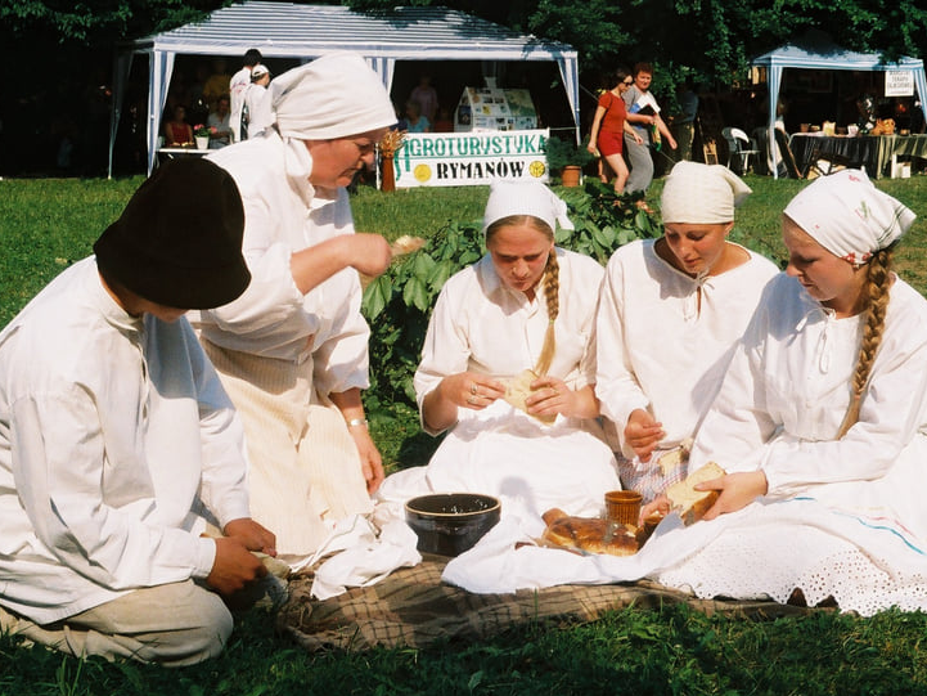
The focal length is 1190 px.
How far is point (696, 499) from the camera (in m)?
4.328
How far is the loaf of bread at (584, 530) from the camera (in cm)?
452.0
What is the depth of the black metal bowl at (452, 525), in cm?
435.2
